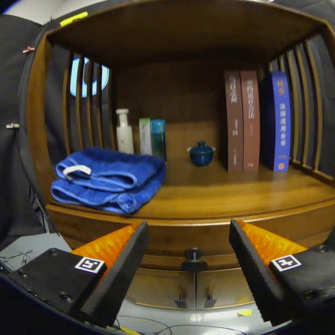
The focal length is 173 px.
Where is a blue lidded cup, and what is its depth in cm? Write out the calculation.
Location: (201, 154)
Opposite edges: (190, 161), (212, 146)
Size in pixels = √((212 − 190)² + (161 − 146)²) = 27 px
True size ≈ 7.1 cm
Depth = focal length × true size / size in pixels = 173 × 7.1 / 27 = 45.5 cm
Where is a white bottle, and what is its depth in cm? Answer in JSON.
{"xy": [124, 132], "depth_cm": 43.1}
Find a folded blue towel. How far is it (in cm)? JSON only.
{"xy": [109, 179], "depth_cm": 24.6}
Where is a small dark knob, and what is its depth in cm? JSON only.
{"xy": [194, 255], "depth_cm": 19.8}
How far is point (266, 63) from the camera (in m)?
0.465
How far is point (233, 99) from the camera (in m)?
0.358
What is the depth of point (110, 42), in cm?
29.0
